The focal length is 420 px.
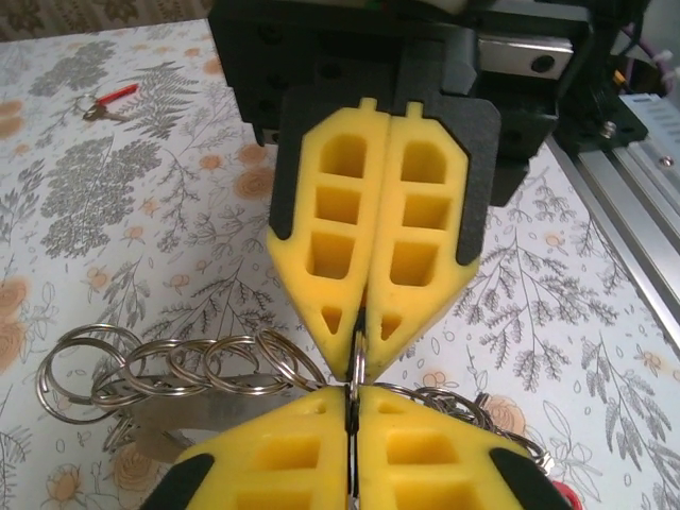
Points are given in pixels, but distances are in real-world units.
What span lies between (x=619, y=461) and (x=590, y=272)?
119mm

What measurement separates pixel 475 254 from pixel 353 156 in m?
0.038

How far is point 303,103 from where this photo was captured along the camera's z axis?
101 mm

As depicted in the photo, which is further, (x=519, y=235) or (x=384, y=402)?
(x=519, y=235)

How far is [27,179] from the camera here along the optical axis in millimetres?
381

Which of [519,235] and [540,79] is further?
[519,235]

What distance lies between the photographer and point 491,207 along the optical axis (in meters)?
0.318

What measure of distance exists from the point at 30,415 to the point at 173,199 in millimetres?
183

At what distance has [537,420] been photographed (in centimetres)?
22.4

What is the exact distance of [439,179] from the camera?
0.101 m

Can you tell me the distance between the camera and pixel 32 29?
0.610 meters

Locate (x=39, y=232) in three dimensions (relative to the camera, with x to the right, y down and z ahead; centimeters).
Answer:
(-25.1, -1.9, 33.9)

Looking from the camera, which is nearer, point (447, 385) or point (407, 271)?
point (407, 271)

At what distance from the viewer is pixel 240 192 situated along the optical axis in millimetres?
349

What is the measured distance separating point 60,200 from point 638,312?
45.5cm

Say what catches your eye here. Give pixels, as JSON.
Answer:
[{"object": "keyring", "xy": [357, 367]}]

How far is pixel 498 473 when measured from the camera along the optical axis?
2.28 inches

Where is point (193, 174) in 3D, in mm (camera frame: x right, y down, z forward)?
(-133, -72, 368)
